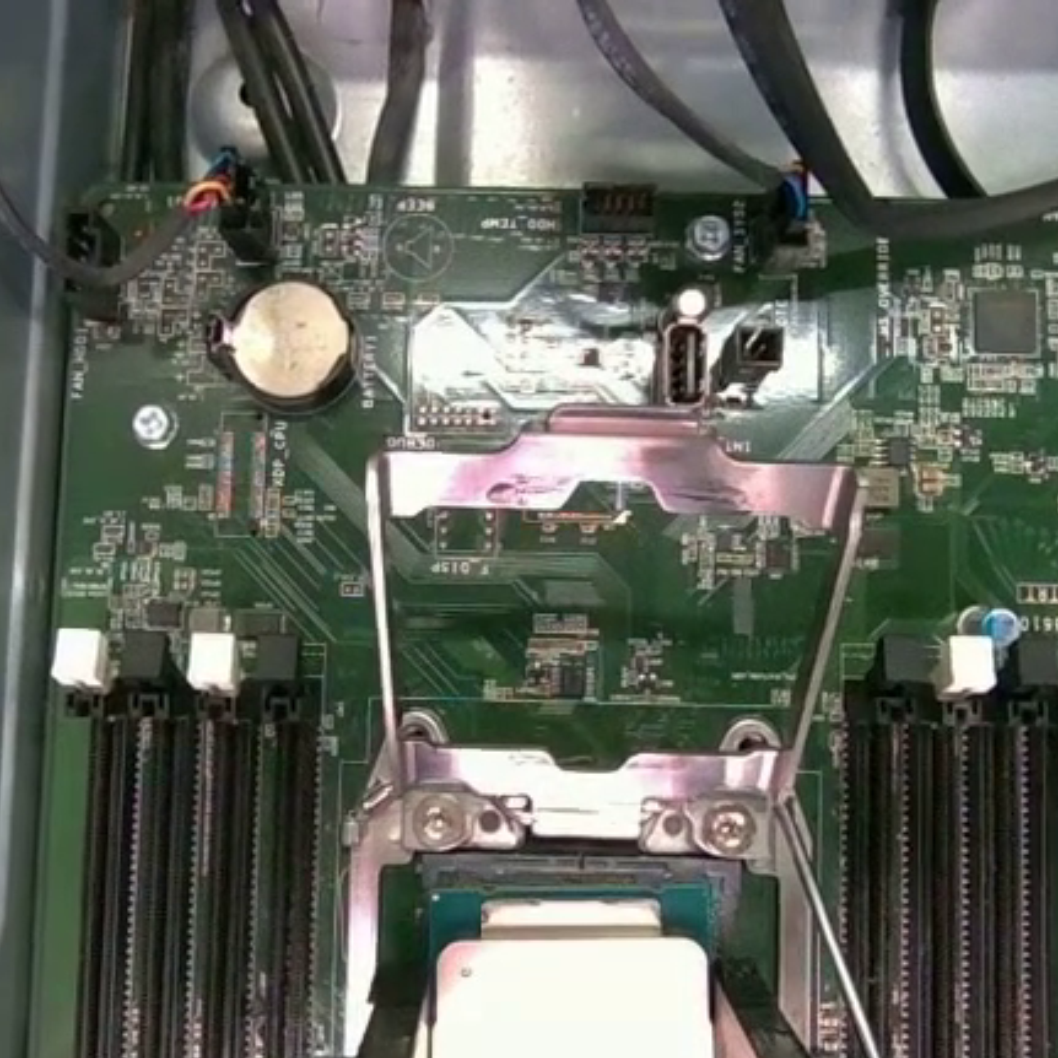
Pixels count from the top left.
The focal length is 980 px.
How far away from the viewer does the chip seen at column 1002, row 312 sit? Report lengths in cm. 16.8 cm
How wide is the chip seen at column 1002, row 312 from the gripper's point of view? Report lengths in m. 0.011 m
